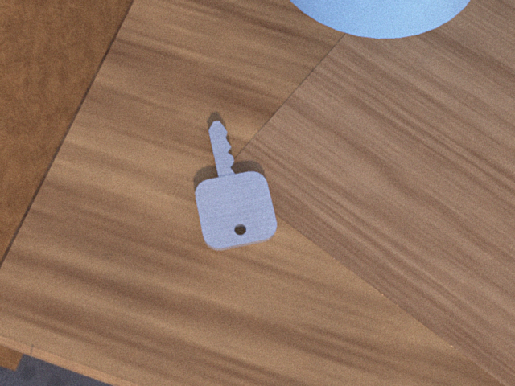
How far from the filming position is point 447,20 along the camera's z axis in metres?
0.25

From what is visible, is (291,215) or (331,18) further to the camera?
(331,18)

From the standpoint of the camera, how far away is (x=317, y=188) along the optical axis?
0.22 meters

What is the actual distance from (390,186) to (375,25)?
6.2 cm

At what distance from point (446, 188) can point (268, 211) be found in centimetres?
6.3

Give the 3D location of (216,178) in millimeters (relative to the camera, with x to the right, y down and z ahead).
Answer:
(-14, -5, 219)

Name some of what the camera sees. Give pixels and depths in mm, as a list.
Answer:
- key (233,201): 216 mm

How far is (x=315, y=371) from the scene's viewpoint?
0.20m

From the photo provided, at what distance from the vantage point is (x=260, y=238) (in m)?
0.21

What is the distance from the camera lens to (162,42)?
242mm

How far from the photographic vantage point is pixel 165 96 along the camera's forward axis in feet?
0.77

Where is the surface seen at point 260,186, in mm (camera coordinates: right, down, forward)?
(1, -2, 218)

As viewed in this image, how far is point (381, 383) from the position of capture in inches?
7.84

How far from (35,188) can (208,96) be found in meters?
0.54

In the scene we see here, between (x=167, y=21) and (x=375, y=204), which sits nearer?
(x=375, y=204)

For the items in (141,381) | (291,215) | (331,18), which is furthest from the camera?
(331,18)

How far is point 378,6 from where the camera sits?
229mm
